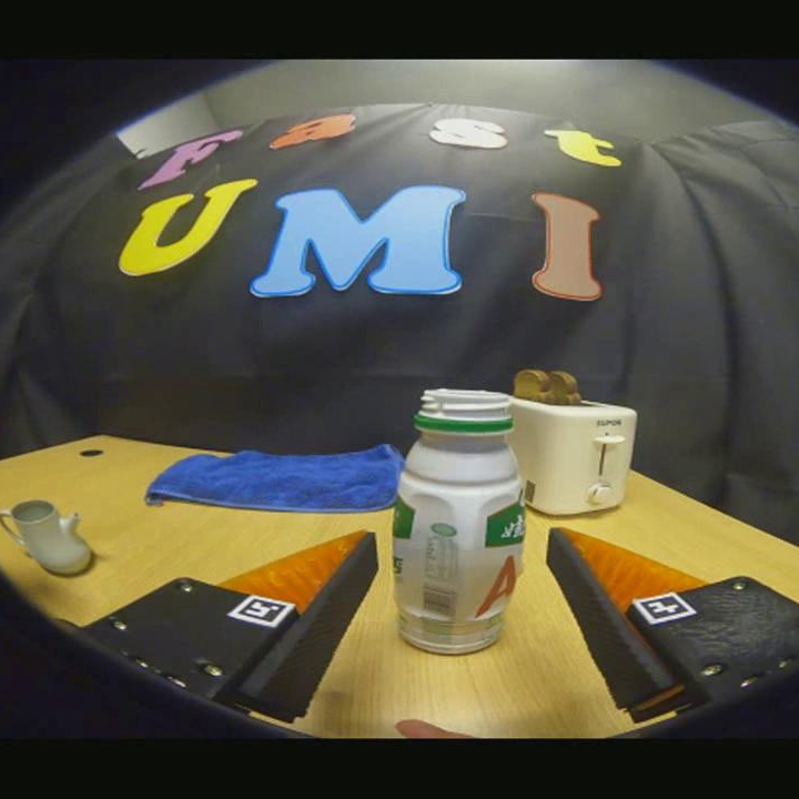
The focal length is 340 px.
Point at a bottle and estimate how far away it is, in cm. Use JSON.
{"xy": [461, 514], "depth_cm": 13.5}
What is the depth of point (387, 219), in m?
0.475
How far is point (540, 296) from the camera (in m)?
0.541
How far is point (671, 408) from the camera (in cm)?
60.3
